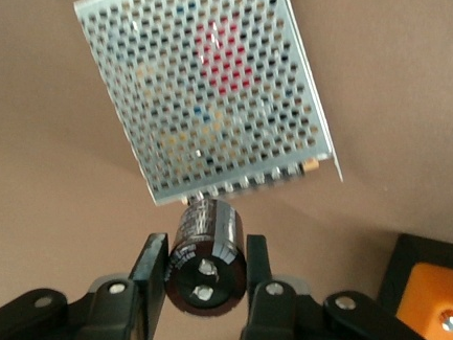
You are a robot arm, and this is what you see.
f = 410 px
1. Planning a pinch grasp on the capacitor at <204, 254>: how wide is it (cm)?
2.7 centimetres
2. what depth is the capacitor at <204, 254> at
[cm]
14.3 centimetres
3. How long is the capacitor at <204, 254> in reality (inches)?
1.9 inches
